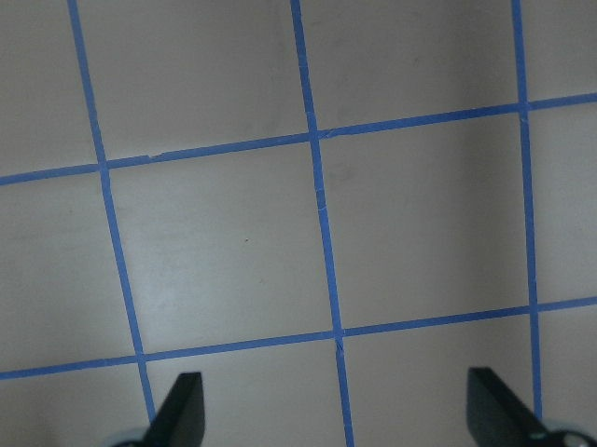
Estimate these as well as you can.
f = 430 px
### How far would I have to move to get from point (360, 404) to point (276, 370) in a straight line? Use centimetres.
11.5 centimetres

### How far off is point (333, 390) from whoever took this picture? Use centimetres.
54.3 centimetres

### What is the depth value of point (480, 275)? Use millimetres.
519 millimetres

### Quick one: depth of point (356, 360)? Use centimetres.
53.7 centimetres

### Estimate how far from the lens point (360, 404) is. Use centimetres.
54.6 centimetres

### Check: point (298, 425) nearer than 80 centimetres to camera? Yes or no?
yes

